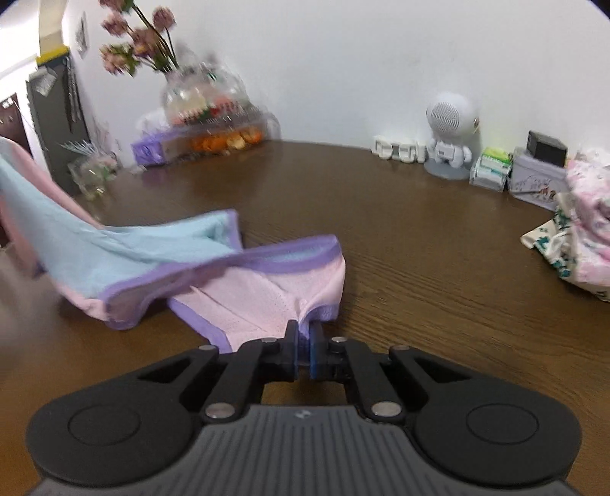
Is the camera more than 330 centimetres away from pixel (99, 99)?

nope

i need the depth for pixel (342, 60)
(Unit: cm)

45.1 centimetres

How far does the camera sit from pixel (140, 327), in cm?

21.5 centimetres

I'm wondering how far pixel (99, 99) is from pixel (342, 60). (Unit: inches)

80.7 inches

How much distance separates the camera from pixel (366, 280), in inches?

9.4 inches

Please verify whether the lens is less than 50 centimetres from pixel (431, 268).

yep

